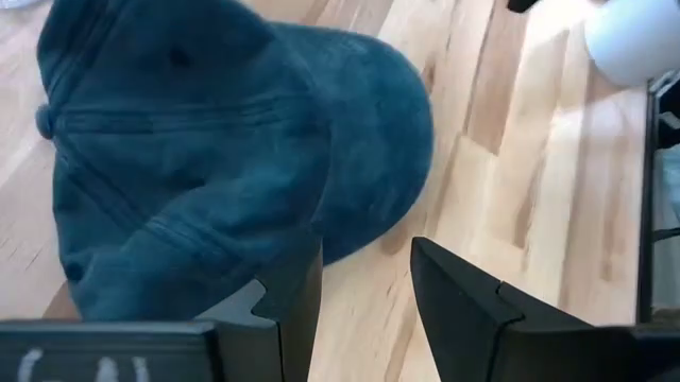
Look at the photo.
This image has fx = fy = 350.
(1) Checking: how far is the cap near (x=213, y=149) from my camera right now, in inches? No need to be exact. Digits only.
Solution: 6
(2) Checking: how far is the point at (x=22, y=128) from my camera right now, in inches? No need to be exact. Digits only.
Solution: 6
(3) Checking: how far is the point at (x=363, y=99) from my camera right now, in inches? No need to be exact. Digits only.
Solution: 8
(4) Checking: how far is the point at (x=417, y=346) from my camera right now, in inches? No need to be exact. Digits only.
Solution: 8
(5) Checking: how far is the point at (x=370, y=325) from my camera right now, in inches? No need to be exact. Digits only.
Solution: 8
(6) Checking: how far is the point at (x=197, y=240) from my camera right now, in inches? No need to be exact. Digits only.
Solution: 5
